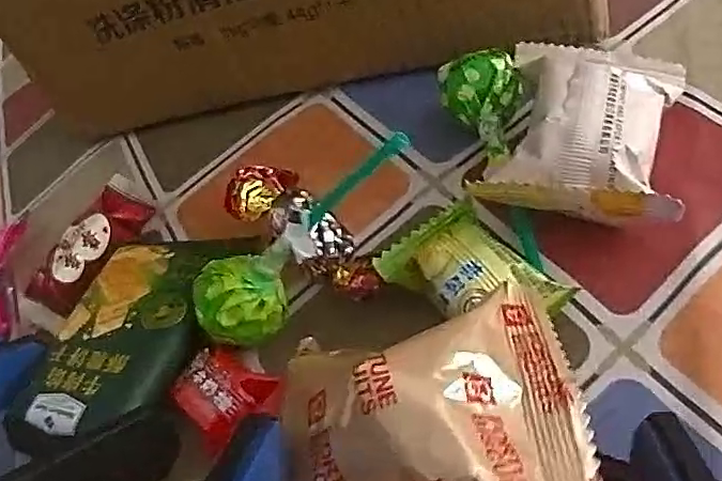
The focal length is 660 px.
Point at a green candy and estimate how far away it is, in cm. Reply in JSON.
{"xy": [237, 292], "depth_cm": 16.0}
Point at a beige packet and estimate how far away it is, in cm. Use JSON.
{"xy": [440, 455], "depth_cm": 10.2}
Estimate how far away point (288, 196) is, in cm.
17.4
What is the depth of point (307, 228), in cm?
16.9
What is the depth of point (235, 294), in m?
0.160
